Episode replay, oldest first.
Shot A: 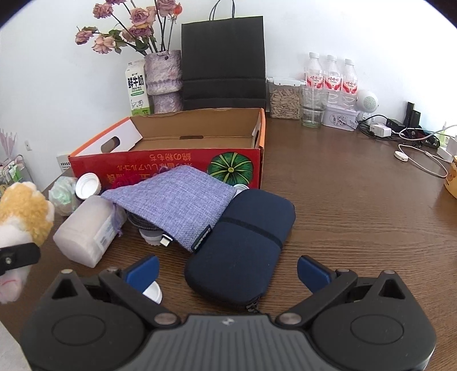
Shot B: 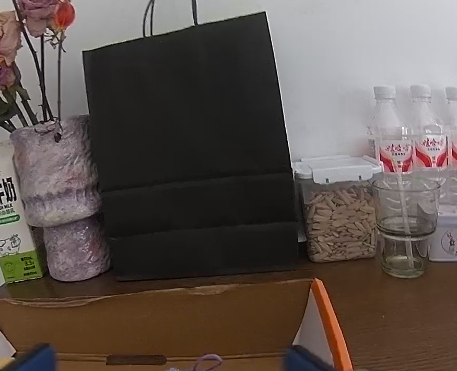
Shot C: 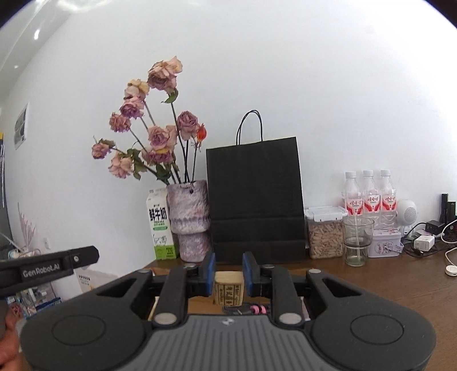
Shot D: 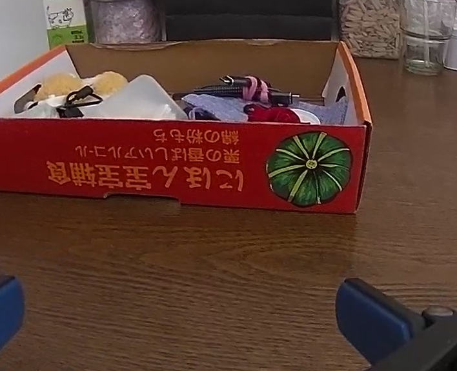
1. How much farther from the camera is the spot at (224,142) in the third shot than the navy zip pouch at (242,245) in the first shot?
0.476 metres.
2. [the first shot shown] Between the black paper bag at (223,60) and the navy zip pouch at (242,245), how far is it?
0.573 metres.
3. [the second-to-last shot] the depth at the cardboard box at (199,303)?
0.396 metres.
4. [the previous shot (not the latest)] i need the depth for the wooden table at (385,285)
0.330 metres.
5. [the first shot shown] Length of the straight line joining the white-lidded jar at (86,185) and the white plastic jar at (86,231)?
0.108 metres.
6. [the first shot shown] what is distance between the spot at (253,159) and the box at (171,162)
0.106 metres.
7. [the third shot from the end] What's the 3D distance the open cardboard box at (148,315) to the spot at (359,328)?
0.202 metres.
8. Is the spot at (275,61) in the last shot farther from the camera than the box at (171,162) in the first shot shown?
Yes.
